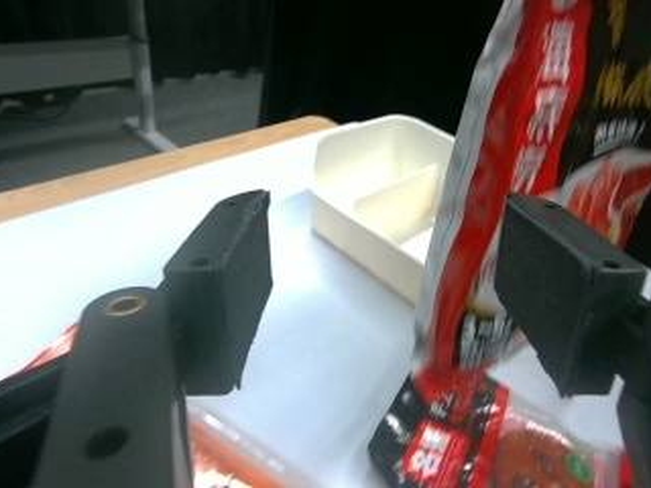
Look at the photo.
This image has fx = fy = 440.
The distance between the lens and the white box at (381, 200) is 39.7 centimetres.
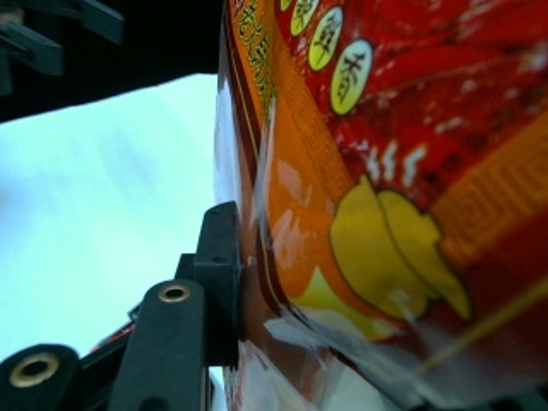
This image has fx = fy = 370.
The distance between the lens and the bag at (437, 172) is 4.3 centimetres.
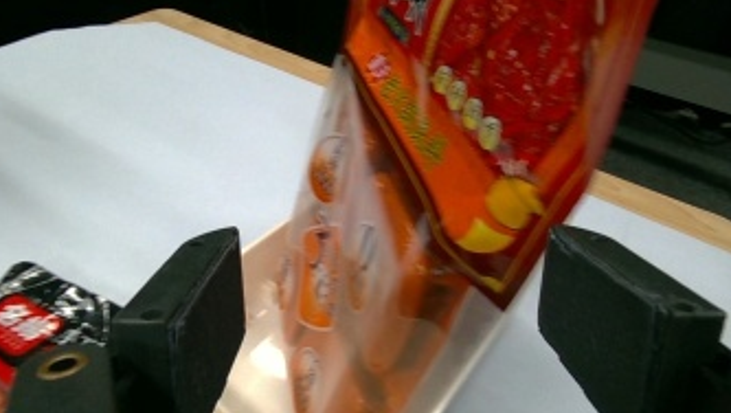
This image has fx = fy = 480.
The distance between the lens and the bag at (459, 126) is 13.9 centimetres.
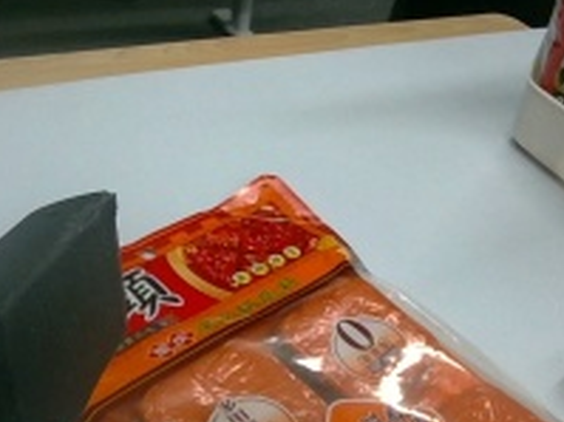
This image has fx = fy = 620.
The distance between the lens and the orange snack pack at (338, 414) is 23.3 centimetres.
